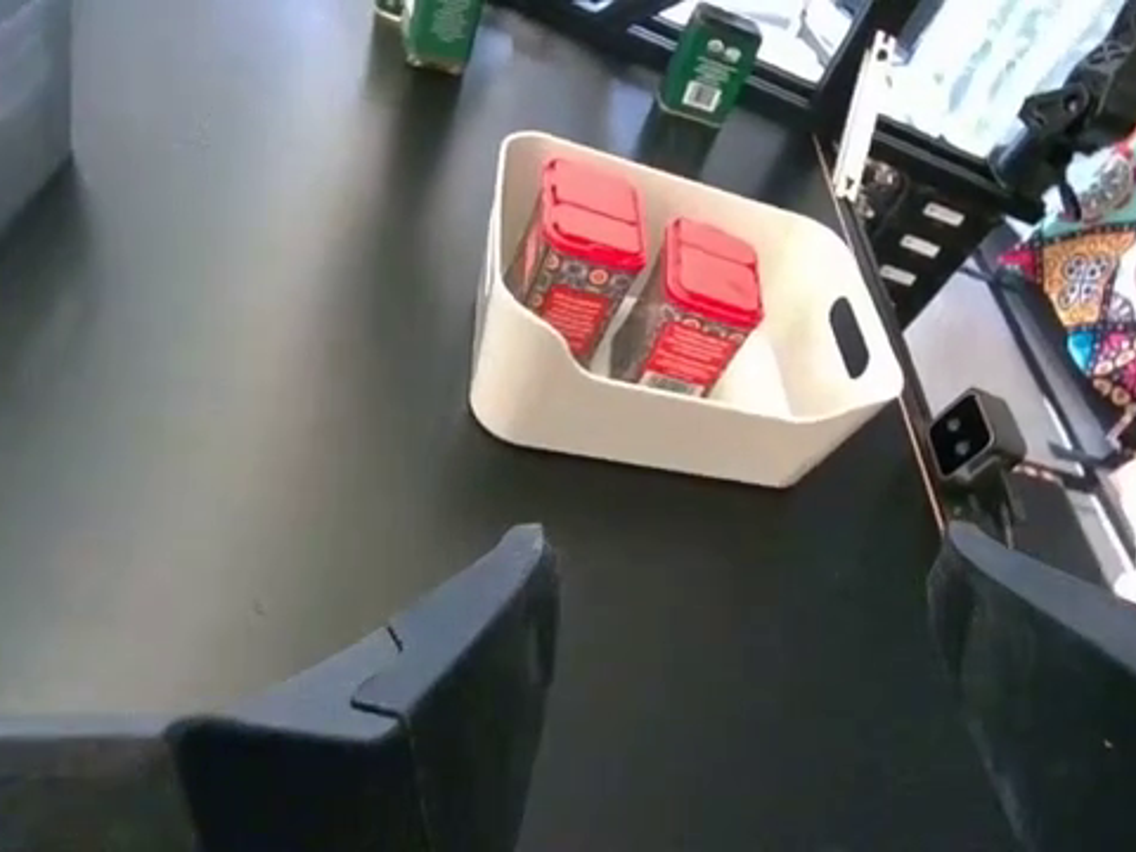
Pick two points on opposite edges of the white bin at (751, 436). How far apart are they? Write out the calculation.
Physical span ~ 15.6 cm
Edges: (666, 470), (714, 187)
Apparent span = sqrt((714 - 666)**2 + (470 - 187)**2) = 287 px
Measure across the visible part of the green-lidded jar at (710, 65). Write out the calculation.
Physical span ~ 6.4 cm
Edges: (676, 52), (746, 80)
Apparent span = sqrt((746 - 676)**2 + (80 - 52)**2) = 75 px
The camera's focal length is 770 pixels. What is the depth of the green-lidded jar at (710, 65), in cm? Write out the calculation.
Distance = focal length * physical span / apparent span = 770 * 6.4 / 75 = 65.7 cm
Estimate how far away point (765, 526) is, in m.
0.395
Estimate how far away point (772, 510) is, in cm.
40.5
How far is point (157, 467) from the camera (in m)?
0.285
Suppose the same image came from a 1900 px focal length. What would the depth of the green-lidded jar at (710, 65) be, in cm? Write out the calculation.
Distance = focal length * physical span / apparent span = 1900 * 6.4 / 75 = 162.1 cm
